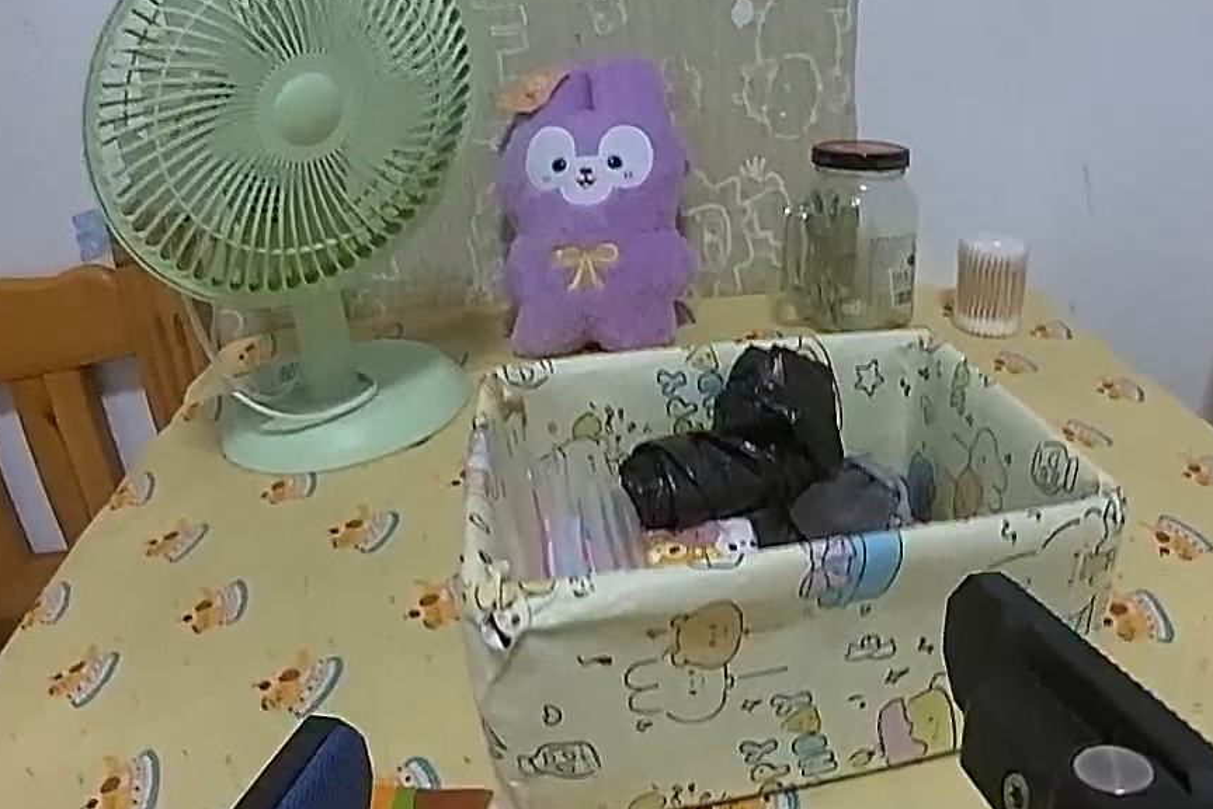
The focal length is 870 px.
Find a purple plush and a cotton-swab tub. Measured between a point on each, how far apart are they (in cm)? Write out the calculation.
Purple plush: at (591, 215), depth ≈ 56.8 cm
Cotton-swab tub: at (991, 285), depth ≈ 62.3 cm
Difference in the image plane ≈ 29.6 cm
Depth difference = 62.3 - 56.8 = 5.5 cm
Straight-line distance = √(difference in the image plane² + depth difference²) = √(29.6² + 5.5²) = 30.1 cm
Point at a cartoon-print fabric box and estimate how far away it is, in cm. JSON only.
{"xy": [711, 693], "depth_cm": 23.4}
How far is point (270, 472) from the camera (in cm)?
46.8
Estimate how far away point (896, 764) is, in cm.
27.8
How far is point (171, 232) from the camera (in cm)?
34.2
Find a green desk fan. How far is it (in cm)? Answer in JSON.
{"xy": [289, 173], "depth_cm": 35.6}
